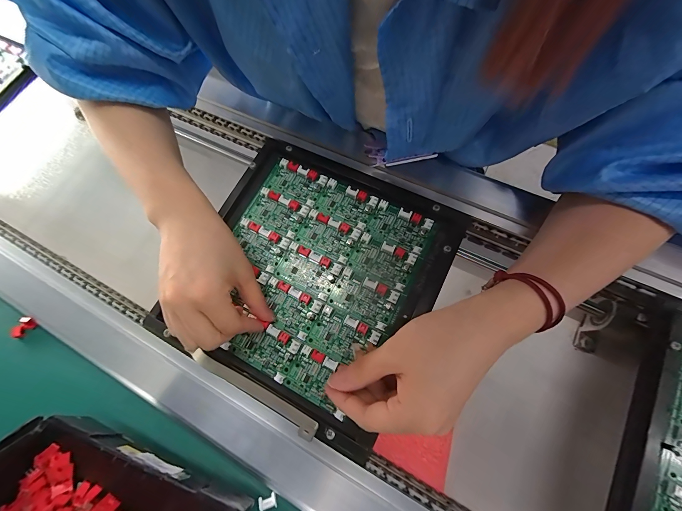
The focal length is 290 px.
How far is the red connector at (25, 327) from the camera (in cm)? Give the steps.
Endpoints: (10, 336), (33, 318)
Real size ≈ 2.8 cm
Size in pixels = √((33 - 10)² + (336 - 318)²) = 29 px
Depth = focal length · real size / size in pixels = 290 · 2.8 / 29 = 28.0 cm
